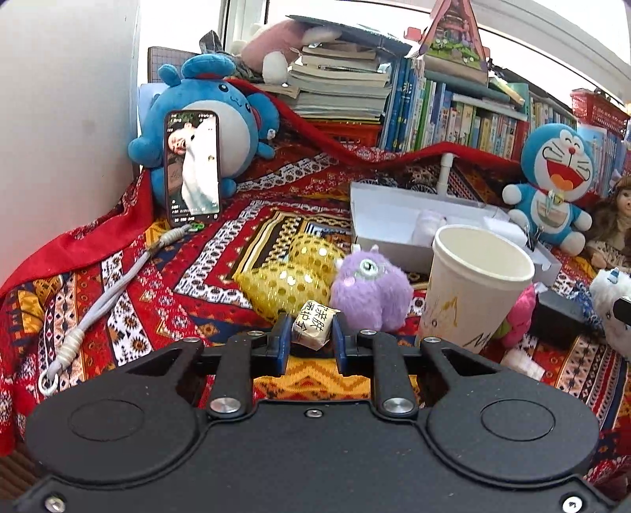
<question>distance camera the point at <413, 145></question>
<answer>57.4 centimeters.</answer>
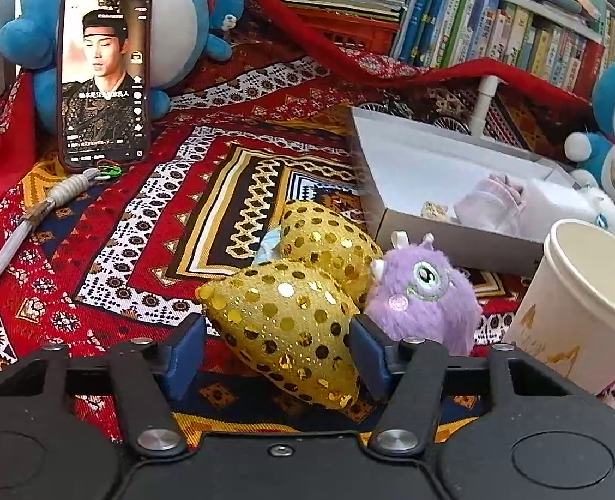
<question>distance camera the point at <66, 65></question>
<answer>25.5 centimeters.</answer>
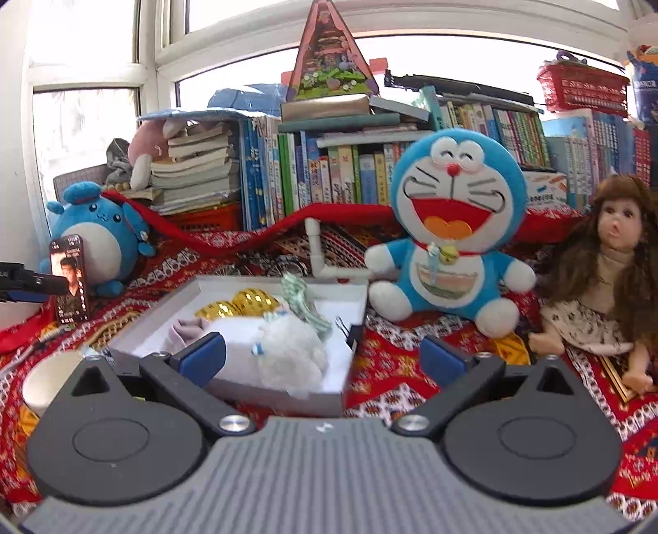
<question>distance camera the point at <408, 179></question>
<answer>34.2 centimeters.</answer>
